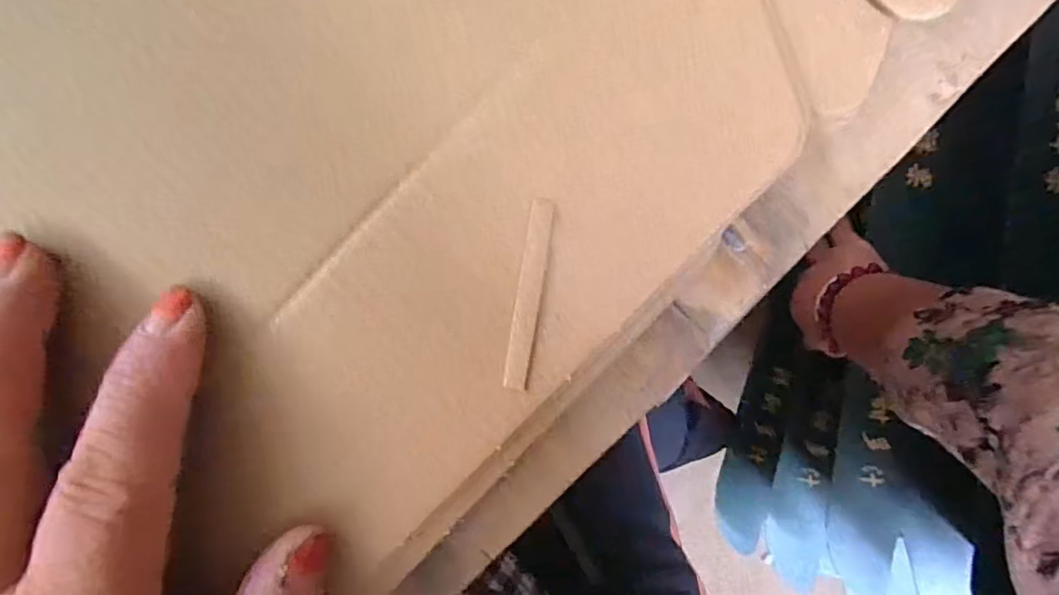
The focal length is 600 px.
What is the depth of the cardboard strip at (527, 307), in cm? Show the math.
Edge pixels: (546, 199), (513, 390)
Real size ≈ 4.7 cm
Apparent size = sqrt((546 - 513)^2 + (390 - 199)^2) = 194 px
Distance = focal length * real size / apparent size = 600 * 4.7 / 194 = 14.5 cm
